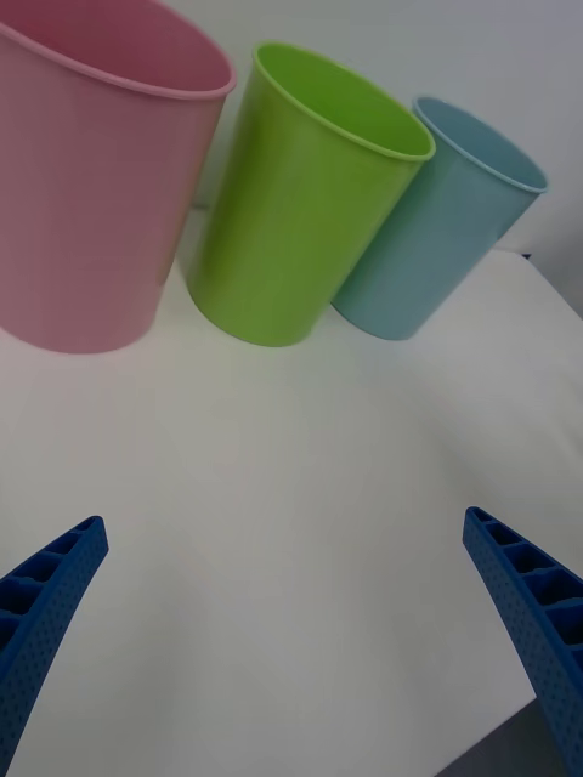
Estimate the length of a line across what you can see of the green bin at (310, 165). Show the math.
Physical size ~ 26.5 cm
Opposite edges: (199, 308), (361, 76)
Size in the image = sqrt((361 - 199)**2 + (308 - 76)**2) = 283 px
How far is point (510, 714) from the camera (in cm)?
35.7
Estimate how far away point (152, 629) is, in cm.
29.3
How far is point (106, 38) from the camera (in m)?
0.347
